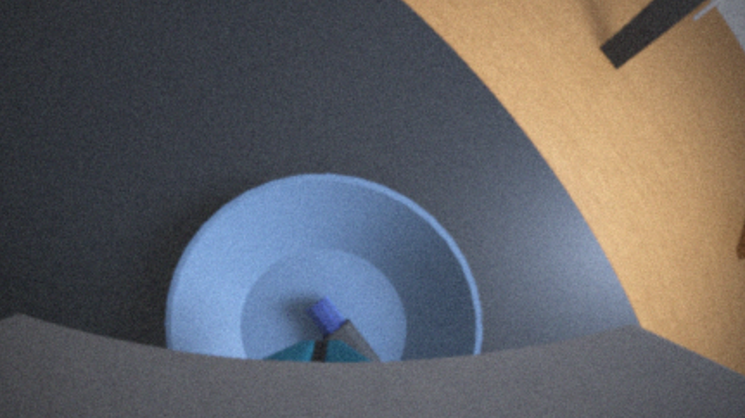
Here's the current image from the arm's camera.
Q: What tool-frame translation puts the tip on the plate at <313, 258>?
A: 7 mm to the left, then 25 mm up, then 48 mm forward
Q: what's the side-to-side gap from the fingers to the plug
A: 6 mm to the right
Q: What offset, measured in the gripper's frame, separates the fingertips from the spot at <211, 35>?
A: 78 mm to the left, then 159 mm up, then 77 mm forward
